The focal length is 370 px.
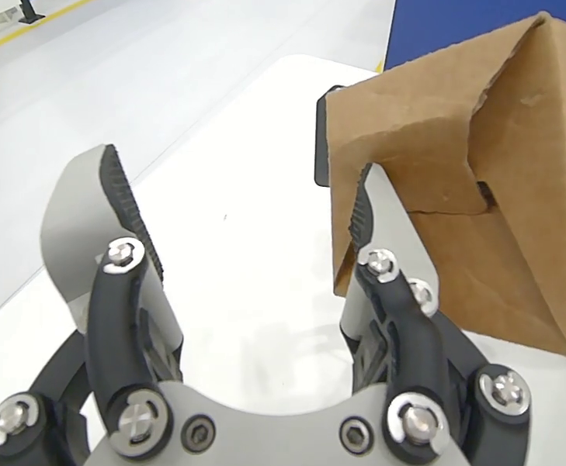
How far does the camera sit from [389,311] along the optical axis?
0.087 m

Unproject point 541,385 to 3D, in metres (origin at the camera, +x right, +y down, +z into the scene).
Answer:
(0.250, 0.148, 0.374)

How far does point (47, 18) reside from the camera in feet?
7.995

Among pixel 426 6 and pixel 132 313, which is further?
pixel 426 6

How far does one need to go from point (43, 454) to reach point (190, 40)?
2489 millimetres

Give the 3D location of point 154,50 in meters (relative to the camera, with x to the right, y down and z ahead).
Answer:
(-0.788, -1.104, 2.108)

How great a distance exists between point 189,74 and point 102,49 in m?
0.701

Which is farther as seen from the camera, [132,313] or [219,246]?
[219,246]

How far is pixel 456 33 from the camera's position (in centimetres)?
93.7

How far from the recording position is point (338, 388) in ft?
1.240

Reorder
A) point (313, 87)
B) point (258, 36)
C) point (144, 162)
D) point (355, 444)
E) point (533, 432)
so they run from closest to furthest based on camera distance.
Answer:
point (355, 444) < point (533, 432) < point (313, 87) < point (144, 162) < point (258, 36)

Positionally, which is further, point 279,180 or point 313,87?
point 313,87

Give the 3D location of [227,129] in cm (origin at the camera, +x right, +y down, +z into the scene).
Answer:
(-9.2, -17.1, 60.4)

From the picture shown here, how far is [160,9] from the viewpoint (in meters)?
2.451

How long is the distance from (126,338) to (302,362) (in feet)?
1.097

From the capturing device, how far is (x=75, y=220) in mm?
101

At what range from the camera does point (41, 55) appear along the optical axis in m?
2.117

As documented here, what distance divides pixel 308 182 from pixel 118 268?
45.7cm

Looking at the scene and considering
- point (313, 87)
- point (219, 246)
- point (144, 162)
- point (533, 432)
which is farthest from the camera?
point (144, 162)

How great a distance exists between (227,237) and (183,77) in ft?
5.757

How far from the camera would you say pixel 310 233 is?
483 mm

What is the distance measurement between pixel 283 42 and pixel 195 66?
1.848ft

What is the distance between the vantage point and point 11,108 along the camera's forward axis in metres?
1.811
